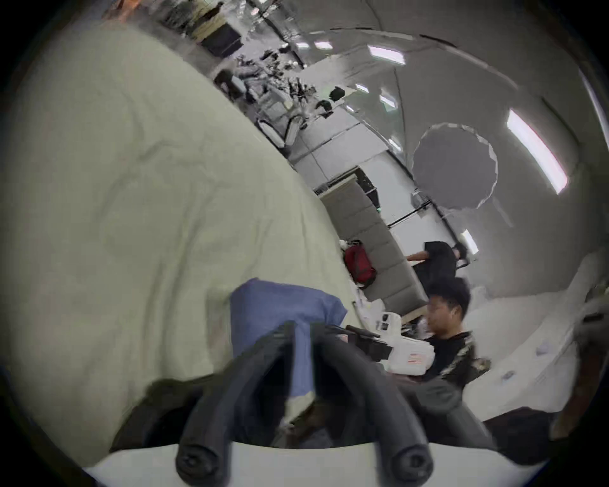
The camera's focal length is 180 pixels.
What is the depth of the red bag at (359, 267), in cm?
110.9
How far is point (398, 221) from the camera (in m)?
1.913
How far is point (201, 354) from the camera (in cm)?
12.4
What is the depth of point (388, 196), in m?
6.440
